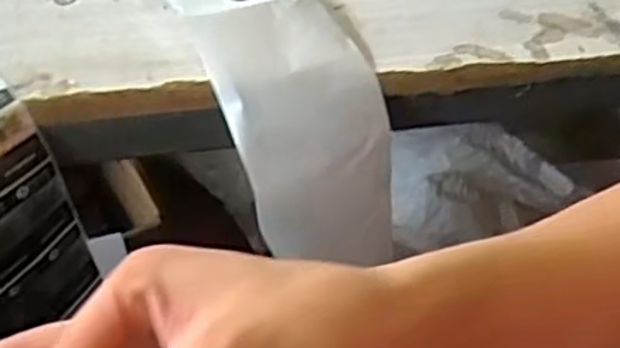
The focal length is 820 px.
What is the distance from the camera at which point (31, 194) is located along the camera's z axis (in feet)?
1.576

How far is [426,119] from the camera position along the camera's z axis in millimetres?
543

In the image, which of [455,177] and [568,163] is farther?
[568,163]

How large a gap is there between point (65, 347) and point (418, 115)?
332mm

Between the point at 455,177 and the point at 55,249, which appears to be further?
the point at 455,177

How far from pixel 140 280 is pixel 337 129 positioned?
251 millimetres

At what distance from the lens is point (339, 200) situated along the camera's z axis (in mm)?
516

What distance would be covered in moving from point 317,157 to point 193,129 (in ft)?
0.255

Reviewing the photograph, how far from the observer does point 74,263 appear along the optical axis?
532mm

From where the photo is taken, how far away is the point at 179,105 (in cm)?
48.5

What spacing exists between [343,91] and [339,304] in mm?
258

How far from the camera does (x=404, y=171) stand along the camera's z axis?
782 mm

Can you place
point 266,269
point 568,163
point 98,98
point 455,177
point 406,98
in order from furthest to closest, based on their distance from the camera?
point 568,163, point 455,177, point 406,98, point 98,98, point 266,269

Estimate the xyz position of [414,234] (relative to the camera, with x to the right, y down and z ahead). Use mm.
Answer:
(100, 57, 822)

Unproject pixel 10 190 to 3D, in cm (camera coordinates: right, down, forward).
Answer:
(-17.5, 1.0, 46.9)

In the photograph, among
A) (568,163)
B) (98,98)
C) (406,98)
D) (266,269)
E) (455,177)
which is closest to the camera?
(266,269)

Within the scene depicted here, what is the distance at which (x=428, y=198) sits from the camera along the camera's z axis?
0.788 meters

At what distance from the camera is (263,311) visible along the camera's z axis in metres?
0.253

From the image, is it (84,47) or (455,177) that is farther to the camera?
(455,177)

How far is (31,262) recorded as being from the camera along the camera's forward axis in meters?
0.498

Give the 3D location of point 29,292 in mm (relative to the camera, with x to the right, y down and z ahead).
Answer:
(-174, 73, 505)

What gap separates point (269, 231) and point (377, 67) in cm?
12.1

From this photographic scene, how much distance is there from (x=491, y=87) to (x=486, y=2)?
0.228 feet
